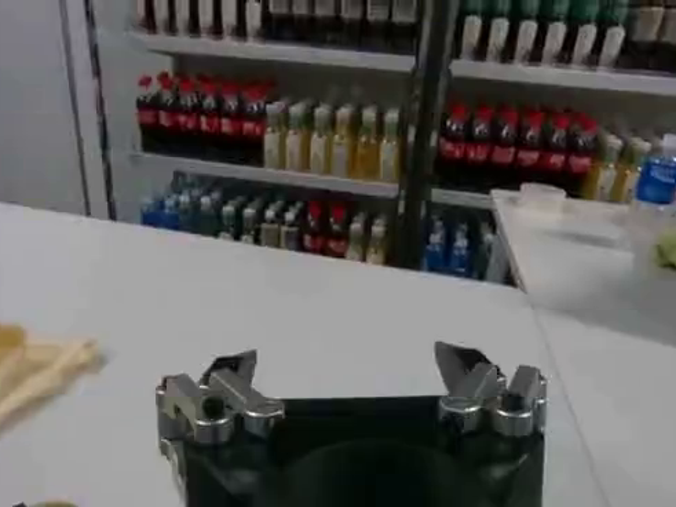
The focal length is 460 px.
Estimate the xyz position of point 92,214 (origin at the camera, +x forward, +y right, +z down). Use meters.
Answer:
(2.269, -1.226, -0.195)

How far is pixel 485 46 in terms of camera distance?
49.89 inches

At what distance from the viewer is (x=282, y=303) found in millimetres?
552

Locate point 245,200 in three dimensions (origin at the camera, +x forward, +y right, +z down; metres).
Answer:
(1.618, -0.327, -0.187)

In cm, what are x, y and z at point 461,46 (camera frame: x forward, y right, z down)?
(125.1, 33.8, -56.5)

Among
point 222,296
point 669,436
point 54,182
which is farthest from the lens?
point 54,182

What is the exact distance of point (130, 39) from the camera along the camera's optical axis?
54.57 inches

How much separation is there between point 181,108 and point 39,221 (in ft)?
2.662

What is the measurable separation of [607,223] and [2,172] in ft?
8.830

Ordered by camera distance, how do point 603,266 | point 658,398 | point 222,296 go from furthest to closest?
point 603,266
point 222,296
point 658,398

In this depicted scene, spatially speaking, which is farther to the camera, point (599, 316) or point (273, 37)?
point (273, 37)

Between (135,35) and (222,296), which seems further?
(135,35)

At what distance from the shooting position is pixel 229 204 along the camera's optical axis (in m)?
1.562

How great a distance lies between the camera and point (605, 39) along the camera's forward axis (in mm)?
1206

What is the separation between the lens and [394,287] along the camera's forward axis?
61.5 centimetres

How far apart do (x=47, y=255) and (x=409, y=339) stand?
498mm

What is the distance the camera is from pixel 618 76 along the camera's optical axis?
3.909 feet

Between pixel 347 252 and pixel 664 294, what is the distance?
925 mm

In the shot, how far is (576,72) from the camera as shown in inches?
47.57

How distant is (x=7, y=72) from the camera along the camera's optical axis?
212.3cm

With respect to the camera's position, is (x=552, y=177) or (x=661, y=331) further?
(x=552, y=177)

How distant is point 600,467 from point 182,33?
4.851ft

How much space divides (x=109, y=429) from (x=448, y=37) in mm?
1128
